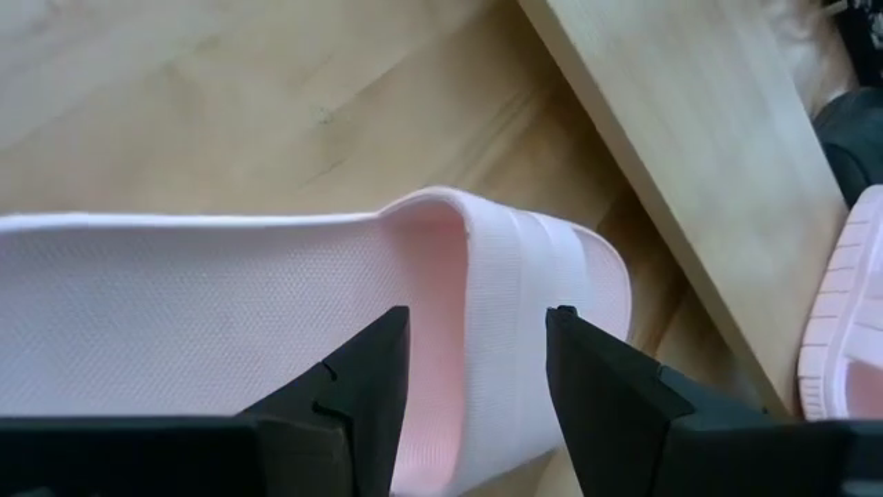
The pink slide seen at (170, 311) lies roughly 10.4 cm from the fingertips.
